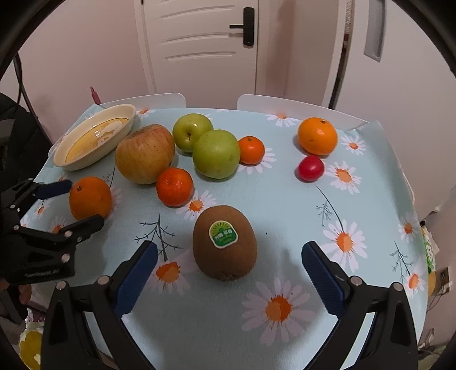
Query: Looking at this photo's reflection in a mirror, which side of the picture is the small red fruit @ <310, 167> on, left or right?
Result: left
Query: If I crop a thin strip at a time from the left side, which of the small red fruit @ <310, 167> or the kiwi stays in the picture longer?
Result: the small red fruit
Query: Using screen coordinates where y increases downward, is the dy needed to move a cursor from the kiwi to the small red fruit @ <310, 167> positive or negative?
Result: negative
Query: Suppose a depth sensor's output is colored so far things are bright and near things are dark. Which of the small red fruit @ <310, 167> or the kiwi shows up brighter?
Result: the small red fruit
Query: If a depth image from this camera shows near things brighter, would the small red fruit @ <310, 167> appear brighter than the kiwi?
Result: no
